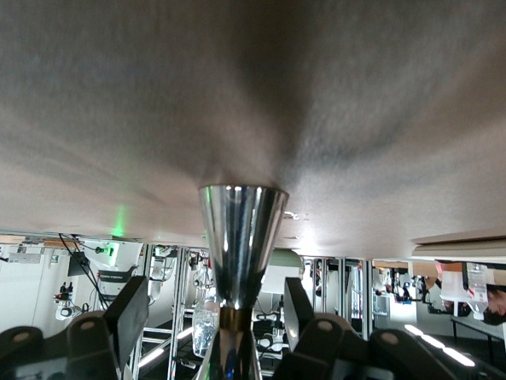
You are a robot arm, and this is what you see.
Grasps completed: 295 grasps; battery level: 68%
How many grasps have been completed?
295 grasps
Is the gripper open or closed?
Open, with its fingers apart
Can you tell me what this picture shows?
An upside-down view shows a shiny metal jigger between black gripper fingers by a grey metallic surface, with a cluttered, brightly lit room behind.
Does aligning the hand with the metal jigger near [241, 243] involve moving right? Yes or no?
Yes
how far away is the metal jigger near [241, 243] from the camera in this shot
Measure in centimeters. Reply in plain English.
Somewhere near 13.2 cm.
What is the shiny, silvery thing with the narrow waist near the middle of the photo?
It is a metal jigger.
